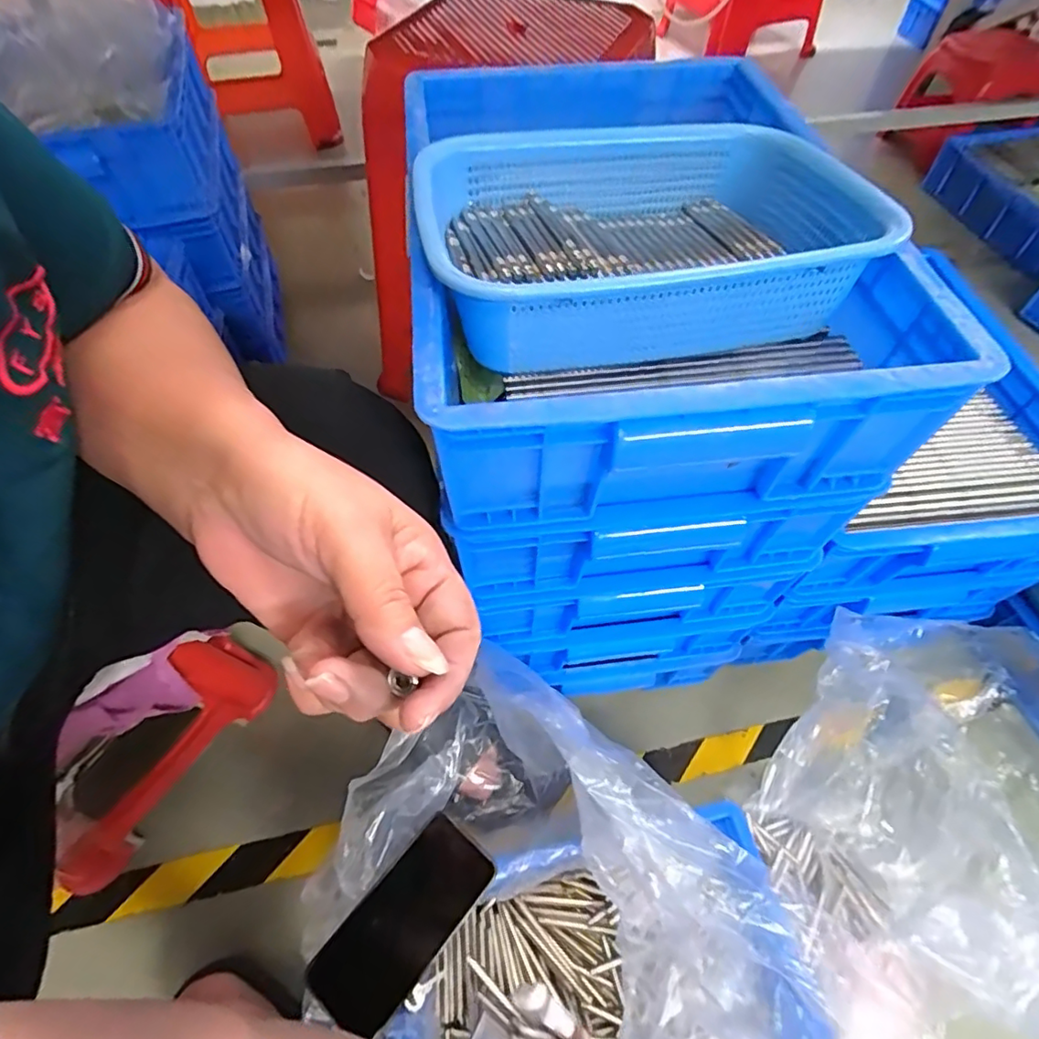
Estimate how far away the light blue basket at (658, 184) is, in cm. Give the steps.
Edge pixels: (426, 262), (910, 218)
Actual size ≈ 33.4 cm
Apparent size = √((910 - 426)² + (262 - 218)²) = 486 px
Focal length ≈ 550 px
Depth = focal length × actual size / apparent size = 550 × 33.4 / 486 = 37.8 cm
